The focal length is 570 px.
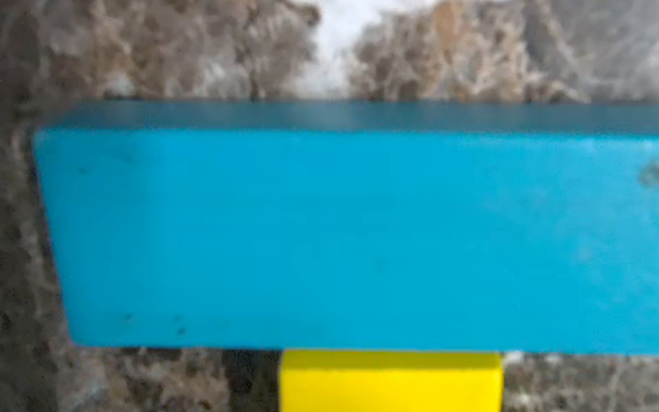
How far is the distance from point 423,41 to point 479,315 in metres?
0.035

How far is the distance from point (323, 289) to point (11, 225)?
53 millimetres

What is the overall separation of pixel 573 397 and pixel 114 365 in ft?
0.254

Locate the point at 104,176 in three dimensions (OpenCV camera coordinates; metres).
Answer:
(-0.027, -0.004, 0.071)

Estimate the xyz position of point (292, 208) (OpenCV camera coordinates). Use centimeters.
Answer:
(-0.4, 0.0, 7.0)

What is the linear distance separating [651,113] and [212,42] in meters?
0.060

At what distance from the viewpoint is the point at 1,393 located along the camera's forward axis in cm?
10.6

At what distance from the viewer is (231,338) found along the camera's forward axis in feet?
0.257

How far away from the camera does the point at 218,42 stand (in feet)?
0.261

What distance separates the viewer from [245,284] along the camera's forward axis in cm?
7.5

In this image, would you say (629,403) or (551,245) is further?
(629,403)

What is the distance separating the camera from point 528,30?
0.074 m

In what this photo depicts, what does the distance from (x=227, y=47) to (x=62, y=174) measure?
0.026 m

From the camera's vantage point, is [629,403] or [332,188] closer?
[332,188]

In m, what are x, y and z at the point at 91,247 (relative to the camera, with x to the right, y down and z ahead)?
(-0.030, 0.004, 0.075)

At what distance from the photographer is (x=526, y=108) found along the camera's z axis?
0.075 metres

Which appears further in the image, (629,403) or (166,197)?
(629,403)

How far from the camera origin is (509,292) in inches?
2.81

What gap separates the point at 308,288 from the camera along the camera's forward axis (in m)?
0.074

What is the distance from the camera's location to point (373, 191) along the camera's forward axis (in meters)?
0.068

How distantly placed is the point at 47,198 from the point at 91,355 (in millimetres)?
38
